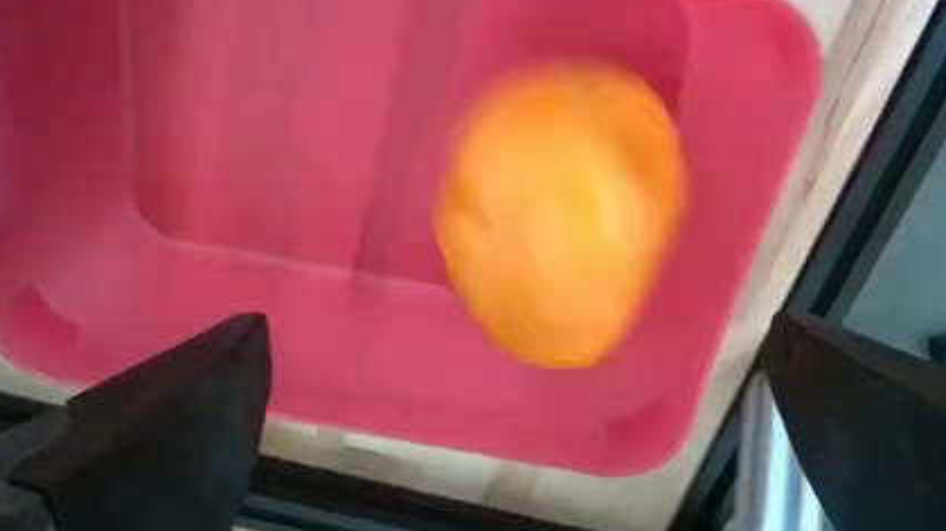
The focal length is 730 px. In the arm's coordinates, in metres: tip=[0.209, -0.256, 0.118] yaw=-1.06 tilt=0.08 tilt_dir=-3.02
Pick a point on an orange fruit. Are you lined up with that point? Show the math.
Orange fruit: at (564, 190)
Spot straight below the gripper: (506, 190)
Gap right in the image ≈ 0.013 m
Gap up in the image ≈ 0.001 m
Image right, in the arm's axes = (cos(yaw), sin(yaw)) = (cos(-1.06), sin(-1.06)) = (0.489, -0.872)
Image up, in the arm's axes = (-sin(yaw), cos(yaw)) = (0.872, 0.489)
Move = gap right × image right + gap up × image up = 0.013 × (0.489, -0.872) + 0.001 × (0.872, 0.489) = (0.007, -0.011) m
New position = tip + move = (0.209, -0.256) + (0.007, -0.011) = (0.216, -0.267) m
Distance to move = √(0.007² + (-0.011)²) = 0.013 m
Lined up (within 0.02 m)? 0.013 < 0.02, so yes
